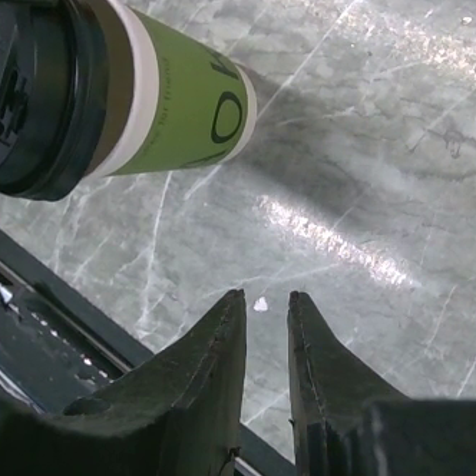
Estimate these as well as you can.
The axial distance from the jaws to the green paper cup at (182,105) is 12.0 centimetres.
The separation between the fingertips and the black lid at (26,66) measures 12.7 centimetres.
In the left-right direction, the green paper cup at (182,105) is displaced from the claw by 4.2 centimetres to the left.
